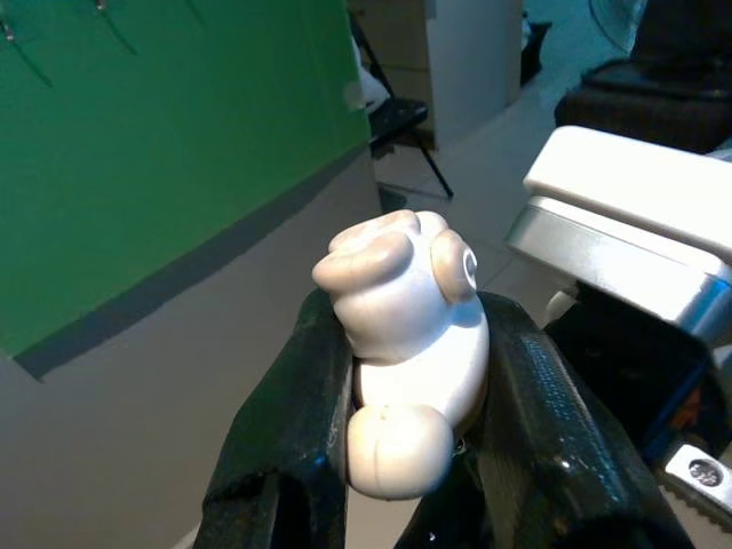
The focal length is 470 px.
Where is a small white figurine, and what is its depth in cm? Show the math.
Position in the image: (397, 271)
Opposite edges: (385, 216), (433, 488)
Size in the image = sqrt((433 - 385)**2 + (488 - 216)**2) = 276 px
Actual size ~ 4.6 cm
Depth = focal length * actual size / size in the image = 470 * 4.6 / 276 = 7.8 cm
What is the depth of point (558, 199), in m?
0.092
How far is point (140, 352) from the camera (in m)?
0.584
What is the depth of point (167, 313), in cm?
59.1
